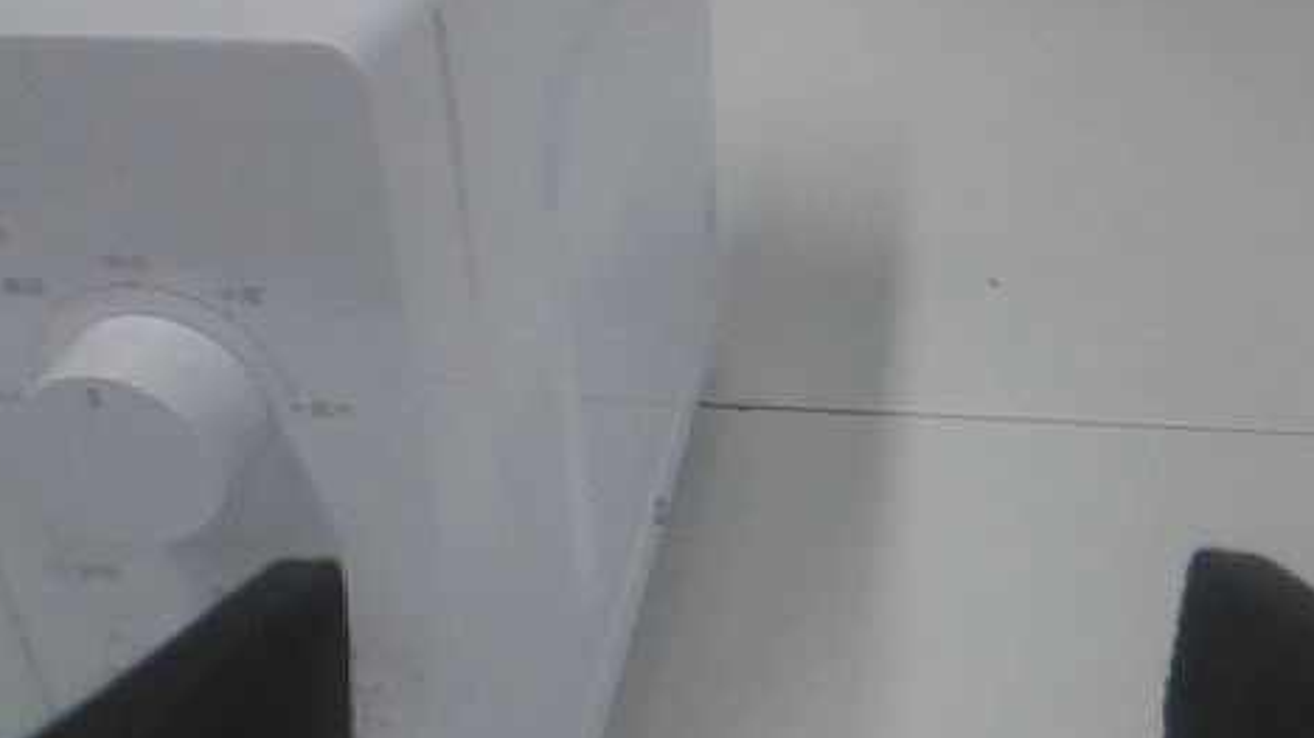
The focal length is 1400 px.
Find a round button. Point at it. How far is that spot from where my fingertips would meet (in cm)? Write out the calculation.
Where the fingertips would meet: pixel (762, 657), depth ~ 12.0 cm
Round button: pixel (147, 416), depth ~ 23.2 cm
Ahead = object depth - fingertip depth = 23.2 - 12.0 = 11.2 cm
Right of the fingertips ~ -10.1 cm
Down from the fingertips ~ -1.1 cm
Total distance = sqrt(ahead**2 + right**2 + down**2) = sqrt(11.2**2 + (-10.1)**2 + (-1.1)**2) = 15.1 cm
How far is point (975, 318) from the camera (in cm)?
60.1
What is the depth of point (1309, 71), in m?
0.816
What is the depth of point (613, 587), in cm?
40.0
